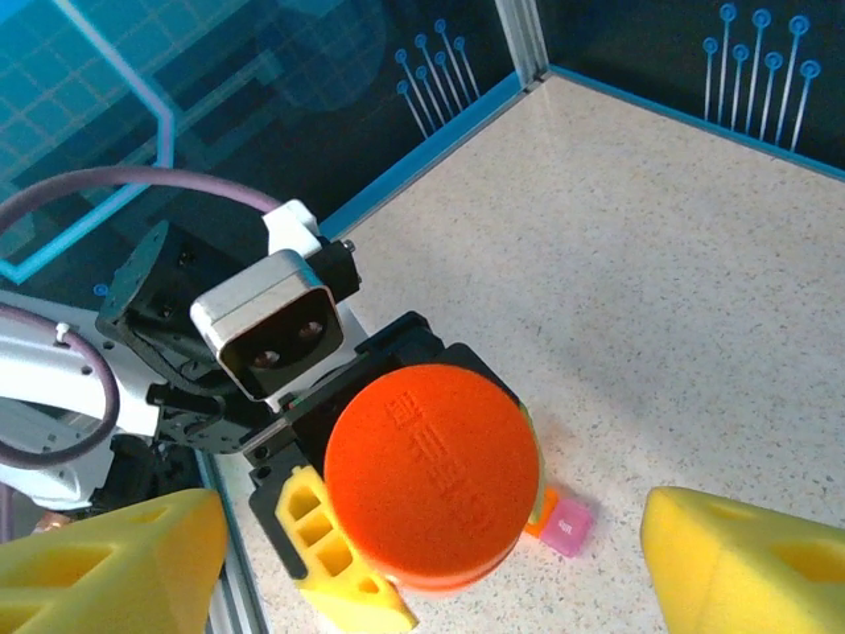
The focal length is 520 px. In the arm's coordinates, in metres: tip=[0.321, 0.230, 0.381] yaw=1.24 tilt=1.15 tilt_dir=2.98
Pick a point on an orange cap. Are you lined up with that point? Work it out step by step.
Orange cap: at (432, 462)
Going straight down, the gripper lands at: (469, 543)
Gap right in the picture ≈ -0.006 m
Gap up in the picture ≈ 0.017 m
Picture right, in the arm's axes = (cos(yaw), sin(yaw)) = (cos(1.24), sin(1.24)) = (0.325, 0.946)
Picture up, in the arm's axes = (-sin(yaw), cos(yaw)) = (-0.946, 0.325)
Move = gap right · picture right + gap up · picture up = -0.006 · (0.325, 0.946) + 0.017 · (-0.946, 0.325) = (-0.018, 0.000) m
New position = tip + move = (0.321, 0.230) + (-0.018, 0.000) = (0.303, 0.230) m
Distance to move = √((-0.018)² + 0.000²) = 0.018 m
Lined up (within 0.02 m)? 0.018 < 0.02, so yes
